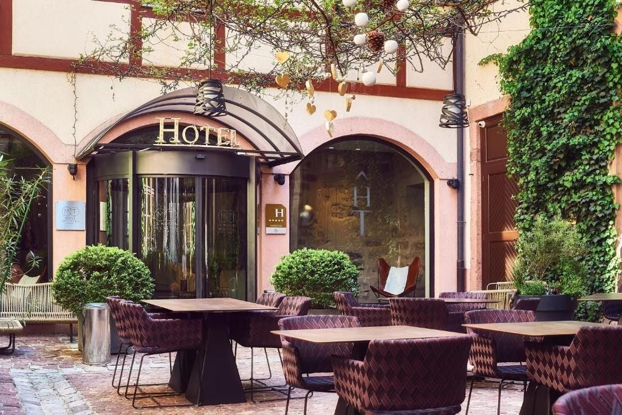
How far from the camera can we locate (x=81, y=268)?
9.30 metres

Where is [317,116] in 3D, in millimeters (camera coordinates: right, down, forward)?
(109, -1424, 12609)

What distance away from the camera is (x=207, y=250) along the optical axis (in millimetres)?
11117

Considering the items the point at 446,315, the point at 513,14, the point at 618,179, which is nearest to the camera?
the point at 446,315

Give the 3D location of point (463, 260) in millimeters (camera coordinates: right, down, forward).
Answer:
(2522, 882, 13320)

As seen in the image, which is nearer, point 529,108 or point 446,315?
point 446,315

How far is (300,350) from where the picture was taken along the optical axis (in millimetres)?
5000

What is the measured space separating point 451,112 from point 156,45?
491 centimetres

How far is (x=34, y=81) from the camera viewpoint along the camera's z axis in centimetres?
1113

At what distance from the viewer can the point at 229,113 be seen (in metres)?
11.2

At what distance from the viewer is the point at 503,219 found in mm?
12727

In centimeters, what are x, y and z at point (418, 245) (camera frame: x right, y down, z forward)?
(185, 66, 1388)

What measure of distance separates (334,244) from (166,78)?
13.6 ft

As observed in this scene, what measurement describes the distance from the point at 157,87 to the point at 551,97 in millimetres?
5627

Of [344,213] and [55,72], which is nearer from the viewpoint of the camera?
[55,72]

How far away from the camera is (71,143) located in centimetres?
1123

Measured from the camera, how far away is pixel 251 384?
22.8 ft

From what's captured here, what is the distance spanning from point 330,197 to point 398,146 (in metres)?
1.43

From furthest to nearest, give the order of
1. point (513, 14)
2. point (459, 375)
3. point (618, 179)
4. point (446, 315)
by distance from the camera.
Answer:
point (513, 14)
point (618, 179)
point (446, 315)
point (459, 375)

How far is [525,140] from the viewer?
39.1 feet

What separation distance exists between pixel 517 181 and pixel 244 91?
431 cm

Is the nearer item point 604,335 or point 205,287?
point 604,335

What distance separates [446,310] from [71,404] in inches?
123
